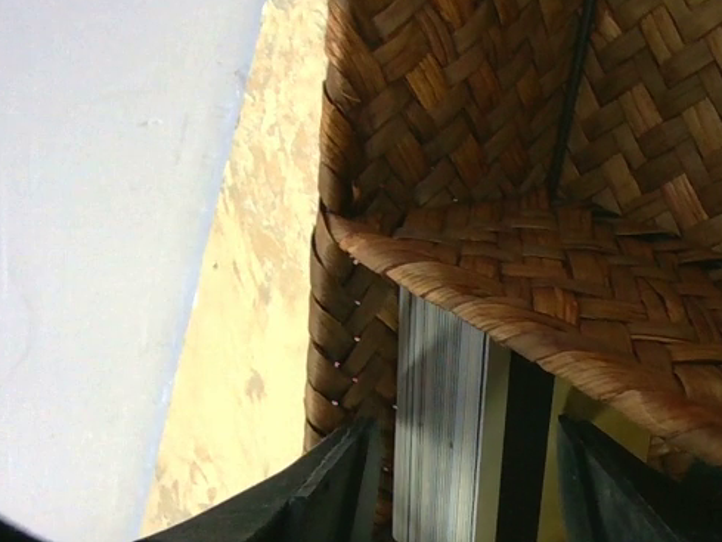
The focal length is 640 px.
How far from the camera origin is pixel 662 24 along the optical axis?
0.470 ft

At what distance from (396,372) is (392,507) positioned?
3.8 centimetres

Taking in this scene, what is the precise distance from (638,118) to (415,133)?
0.199ft

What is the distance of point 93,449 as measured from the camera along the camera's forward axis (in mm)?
452

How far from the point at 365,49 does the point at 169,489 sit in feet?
1.466

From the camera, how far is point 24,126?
0.901 feet

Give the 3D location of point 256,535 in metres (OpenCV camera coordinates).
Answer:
(-0.012, 0.032, 0.080)

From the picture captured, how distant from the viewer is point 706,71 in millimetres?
136

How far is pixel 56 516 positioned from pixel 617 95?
1.580 feet

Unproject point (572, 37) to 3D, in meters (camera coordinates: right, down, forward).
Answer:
(0.053, -0.059, 0.157)

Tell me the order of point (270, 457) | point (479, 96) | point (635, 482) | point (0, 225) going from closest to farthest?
point (635, 482) → point (479, 96) → point (0, 225) → point (270, 457)

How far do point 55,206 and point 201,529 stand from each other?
0.253 m

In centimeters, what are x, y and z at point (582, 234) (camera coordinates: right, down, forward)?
(5.0, -0.9, 14.0)

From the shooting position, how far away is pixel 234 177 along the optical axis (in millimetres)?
327

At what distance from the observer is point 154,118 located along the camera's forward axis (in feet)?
0.980

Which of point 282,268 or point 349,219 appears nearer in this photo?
point 349,219

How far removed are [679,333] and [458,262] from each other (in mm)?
41

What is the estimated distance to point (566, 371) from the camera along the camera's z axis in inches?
3.48

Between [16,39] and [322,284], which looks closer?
[322,284]

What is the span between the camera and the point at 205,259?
367 mm

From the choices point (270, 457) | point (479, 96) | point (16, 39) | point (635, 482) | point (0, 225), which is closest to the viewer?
point (635, 482)

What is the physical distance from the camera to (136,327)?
38.8 cm

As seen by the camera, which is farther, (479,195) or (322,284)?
(479,195)
